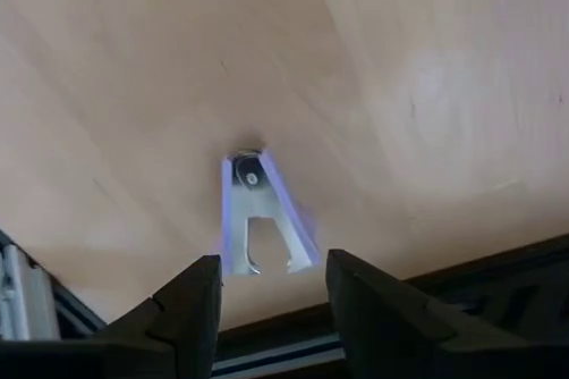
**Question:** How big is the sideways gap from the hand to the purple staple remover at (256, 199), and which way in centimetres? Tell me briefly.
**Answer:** Should be 0.2 centimetres to the left.

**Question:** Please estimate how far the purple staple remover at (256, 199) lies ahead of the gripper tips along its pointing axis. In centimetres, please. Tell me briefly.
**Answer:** About 5.6 centimetres, forward only.

